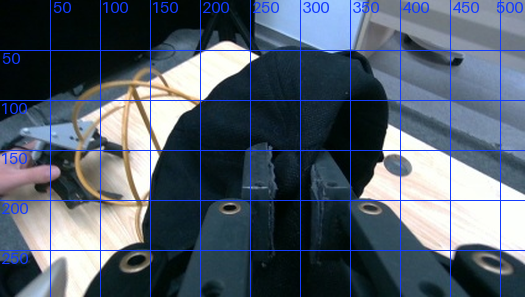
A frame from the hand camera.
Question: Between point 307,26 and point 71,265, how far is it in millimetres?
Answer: 1619

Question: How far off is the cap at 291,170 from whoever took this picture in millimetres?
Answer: 92

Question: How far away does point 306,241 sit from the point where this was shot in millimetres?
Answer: 90

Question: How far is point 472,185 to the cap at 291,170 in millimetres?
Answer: 516

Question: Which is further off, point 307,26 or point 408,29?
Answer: point 307,26

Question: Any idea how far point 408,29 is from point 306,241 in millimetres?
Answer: 1523

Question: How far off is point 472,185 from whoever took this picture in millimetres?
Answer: 463

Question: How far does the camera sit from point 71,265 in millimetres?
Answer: 383

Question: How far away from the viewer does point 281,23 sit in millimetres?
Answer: 1725

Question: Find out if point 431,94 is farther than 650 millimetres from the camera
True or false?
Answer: true

